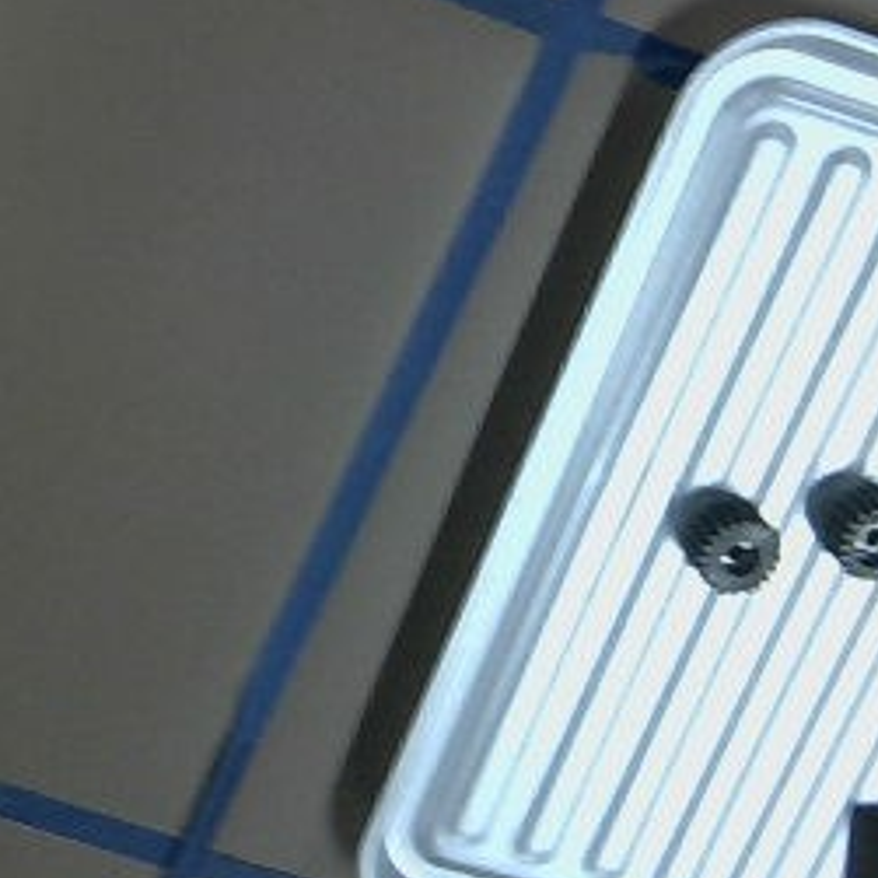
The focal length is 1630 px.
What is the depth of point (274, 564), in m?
0.411
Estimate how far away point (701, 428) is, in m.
0.402
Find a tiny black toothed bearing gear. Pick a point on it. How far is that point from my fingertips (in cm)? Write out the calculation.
Where the fingertips would meet: at (340, 848), depth ≈ 16.0 cm
Tiny black toothed bearing gear: at (729, 543), depth ≈ 39.8 cm
Forward = object depth - fingertip depth = 39.8 - 16.0 = 23.8 cm
Right of the fingertips ≈ 11.3 cm
Down from the fingertips ≈ 1.1 cm
Distance = √(forward² + right² + down²) = √(23.8² + 11.3² + 1.1²) = 26.4 cm
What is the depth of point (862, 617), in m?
0.418
